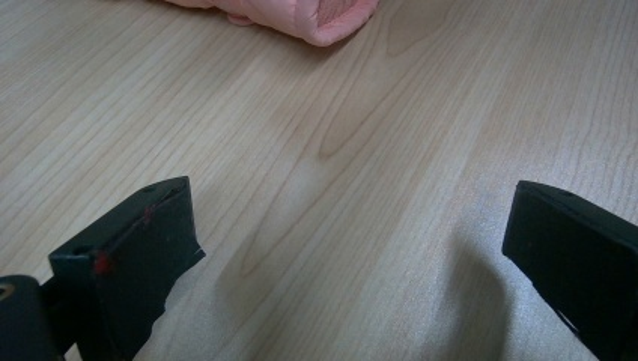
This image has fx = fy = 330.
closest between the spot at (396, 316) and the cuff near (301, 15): spot at (396, 316)
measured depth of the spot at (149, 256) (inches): 2.7
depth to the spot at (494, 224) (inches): 4.1
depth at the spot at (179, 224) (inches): 3.2
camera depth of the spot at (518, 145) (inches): 4.6
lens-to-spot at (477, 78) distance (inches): 5.2
